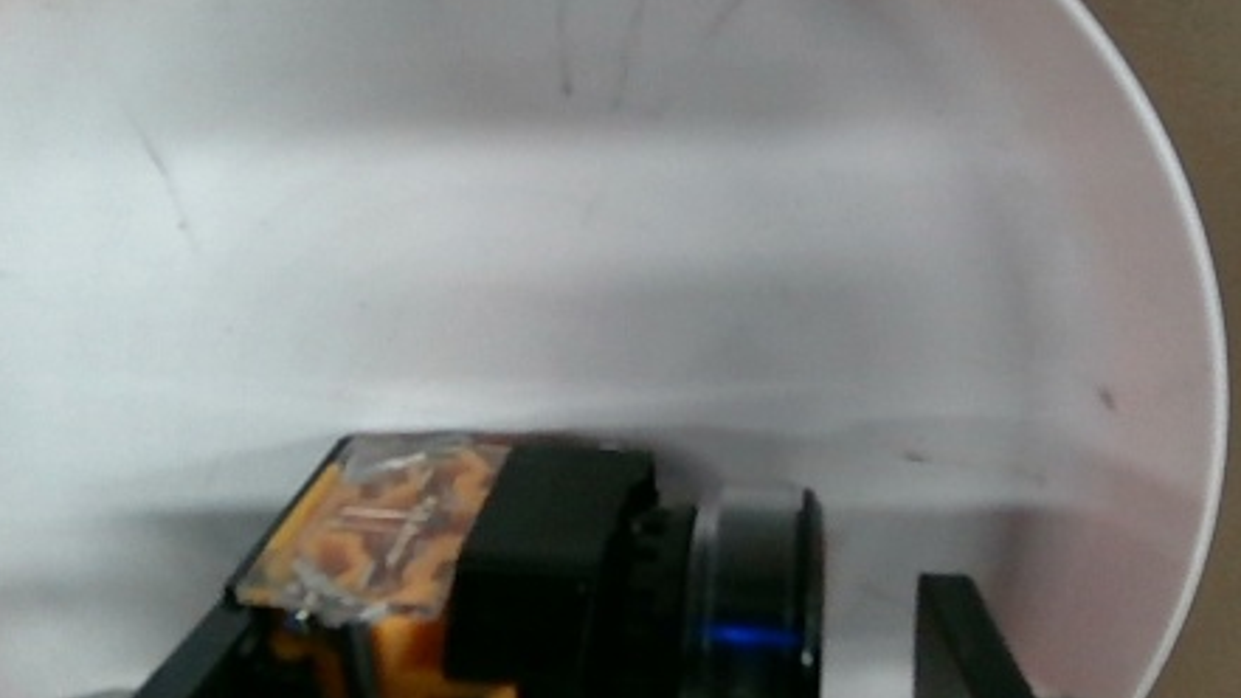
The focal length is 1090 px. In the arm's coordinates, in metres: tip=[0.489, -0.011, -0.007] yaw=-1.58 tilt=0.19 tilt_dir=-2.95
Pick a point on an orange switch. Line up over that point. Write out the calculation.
Orange switch: at (538, 631)
Spot straight below the gripper: (621, 604)
Error right in the image: about -0.007 m
Error up in the image: about 0.027 m (as if seen from straight overhead; perspective puts the point's pixel below the landing spot)
Image right, in the arm's axes = (cos(yaw), sin(yaw)) = (cos(-1.58), sin(-1.58)) = (-0.009, -1.000)
Image up, in the arm's axes = (-sin(yaw), cos(yaw)) = (1.000, -0.009)
Move = error right * image right + error up * image up = -0.007 * (-0.009, -1.000) + 0.027 * (1.000, -0.009) = (0.027, 0.007) m
Goal = tip + move = (0.489, -0.011) + (0.027, 0.007) = (0.516, -0.004) m
Length of the move = sqrt(0.027^2 + 0.007^2) = 0.028 m
Lined up before the move (within 0.02 m)? 0.028 >= 0.02, so no
